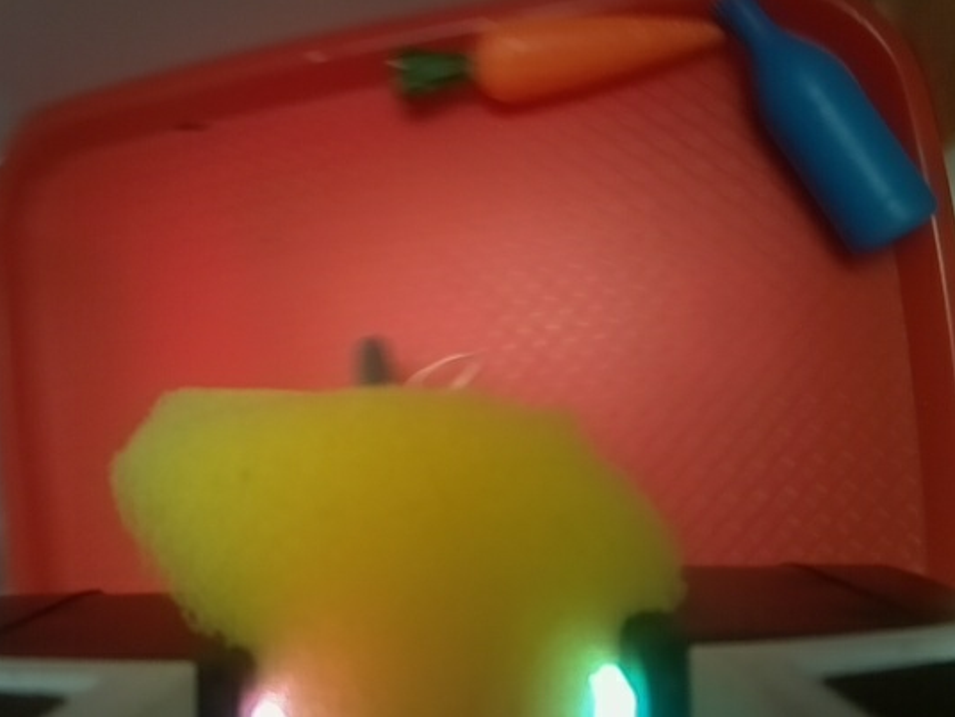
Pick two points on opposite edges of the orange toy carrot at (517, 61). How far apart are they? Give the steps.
Actual size ≈ 12.6 cm
Endpoints: (397, 73), (718, 43)
Apparent size = √((718 - 397)² + (73 - 43)²) = 322 px
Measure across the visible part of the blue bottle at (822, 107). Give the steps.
Actual size ≈ 3.3 cm
Endpoints: (776, 139), (857, 84)
Apparent size = √((857 - 776)² + (139 - 84)²) = 98 px
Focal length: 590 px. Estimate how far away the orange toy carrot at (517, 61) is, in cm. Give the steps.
Distance = focal length × actual size / apparent size = 590 × 12.6 / 322 = 23.1 cm
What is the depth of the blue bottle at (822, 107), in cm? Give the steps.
Distance = focal length × actual size / apparent size = 590 × 3.3 / 98 = 19.9 cm
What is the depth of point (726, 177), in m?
0.223
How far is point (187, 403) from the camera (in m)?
0.256
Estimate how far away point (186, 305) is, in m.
0.257
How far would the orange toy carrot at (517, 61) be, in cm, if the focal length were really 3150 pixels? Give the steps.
Distance = focal length × actual size / apparent size = 3150 × 12.6 / 322 = 123.3 cm
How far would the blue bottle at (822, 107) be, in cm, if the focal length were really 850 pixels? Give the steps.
Distance = focal length × actual size / apparent size = 850 × 3.3 / 98 = 28.6 cm
